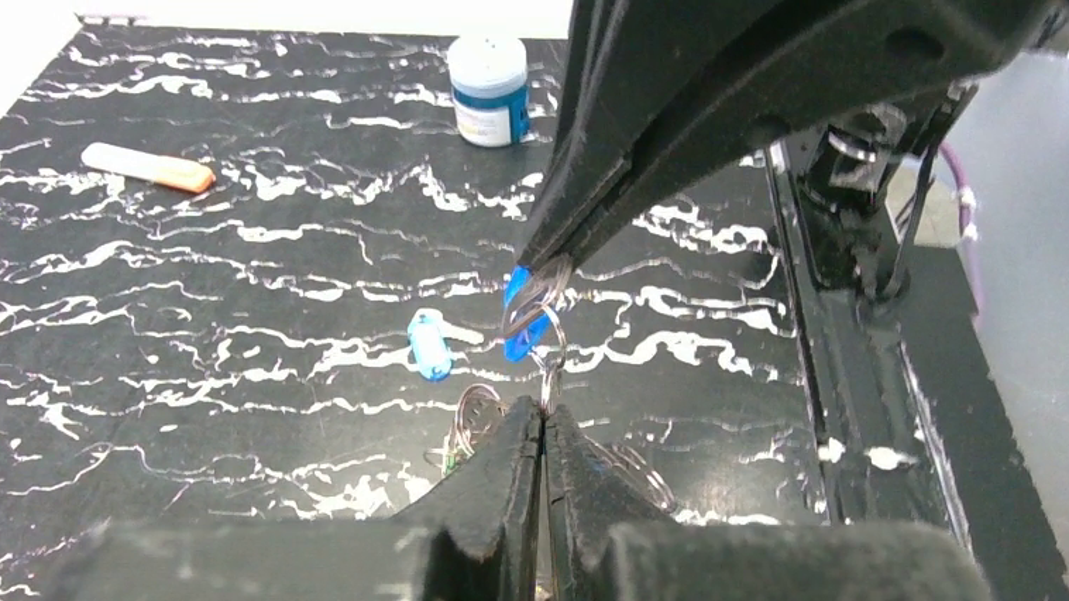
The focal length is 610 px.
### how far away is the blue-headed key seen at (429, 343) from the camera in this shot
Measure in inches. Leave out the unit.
16.3

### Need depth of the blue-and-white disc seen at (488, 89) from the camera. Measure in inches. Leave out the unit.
19.1

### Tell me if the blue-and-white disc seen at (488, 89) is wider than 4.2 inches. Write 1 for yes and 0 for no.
0

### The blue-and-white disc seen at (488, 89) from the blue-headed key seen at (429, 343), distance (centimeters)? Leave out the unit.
21.7

